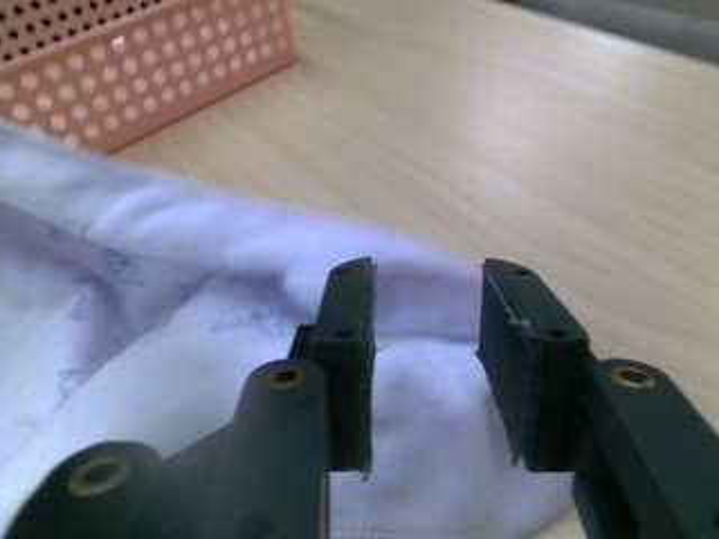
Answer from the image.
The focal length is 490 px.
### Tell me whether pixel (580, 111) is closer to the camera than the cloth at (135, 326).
No.

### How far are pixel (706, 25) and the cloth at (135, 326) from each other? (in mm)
1540 mm.

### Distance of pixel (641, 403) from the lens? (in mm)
61 mm.

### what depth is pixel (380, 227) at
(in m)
0.286 m.

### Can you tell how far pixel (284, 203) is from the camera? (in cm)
31.5 cm.

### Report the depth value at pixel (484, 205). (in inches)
11.3 in.

